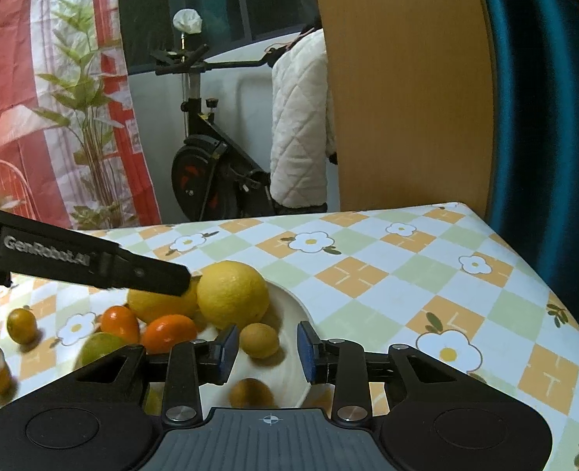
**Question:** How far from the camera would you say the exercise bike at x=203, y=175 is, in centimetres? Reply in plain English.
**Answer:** In this image, the depth of the exercise bike at x=203, y=175 is roughly 124.2cm.

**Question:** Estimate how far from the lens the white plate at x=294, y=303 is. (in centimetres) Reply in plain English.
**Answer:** The distance from the camera to the white plate at x=294, y=303 is 21.8cm.

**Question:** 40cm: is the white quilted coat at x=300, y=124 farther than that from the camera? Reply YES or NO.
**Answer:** YES.

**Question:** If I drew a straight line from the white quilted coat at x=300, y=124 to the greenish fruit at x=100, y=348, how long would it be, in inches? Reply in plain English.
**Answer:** The vector from the white quilted coat at x=300, y=124 to the greenish fruit at x=100, y=348 has a length of 26.0in.

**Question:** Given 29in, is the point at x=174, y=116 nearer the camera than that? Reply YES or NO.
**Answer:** NO.

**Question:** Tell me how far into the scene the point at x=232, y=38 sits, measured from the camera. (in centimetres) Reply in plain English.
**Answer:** The point at x=232, y=38 sits 133.3cm from the camera.

